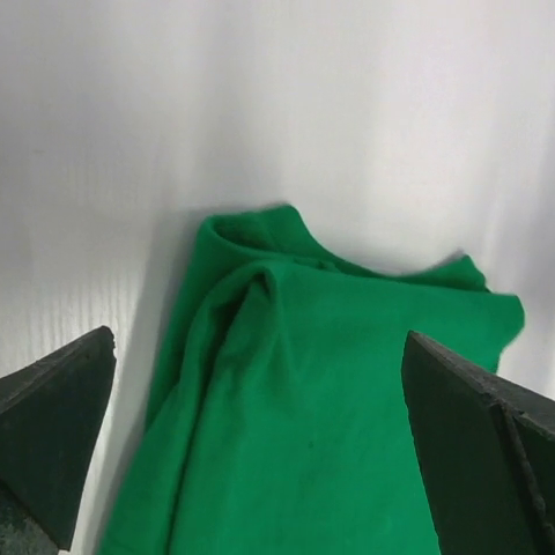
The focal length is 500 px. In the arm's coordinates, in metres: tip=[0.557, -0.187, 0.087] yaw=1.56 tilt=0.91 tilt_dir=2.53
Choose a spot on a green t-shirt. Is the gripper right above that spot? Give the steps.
Green t-shirt: pixel (317, 393)
Where the gripper would land: (160, 299)
Gap right in the picture ≈ 0.073 m
Gap up in the picture ≈ -0.051 m
Picture right, in the arm's axes = (cos(yaw), sin(yaw)) = (cos(1.56), sin(1.56)) = (0.011, 1.000)
Picture up, in the arm's axes = (-sin(yaw), cos(yaw)) = (-1.000, 0.011)
Move = gap right × picture right + gap up × picture up = 0.073 × (0.011, 1.000) + (-0.051) × (-1.000, 0.011) = (0.052, 0.072) m
Target = tip + move = (0.557, -0.187) + (0.052, 0.072) = (0.609, -0.115) m
Length of the move = √(0.052² + 0.072²) = 0.089 m
Lined up (within 0.02 m)? 0.089 ≥ 0.02, so no
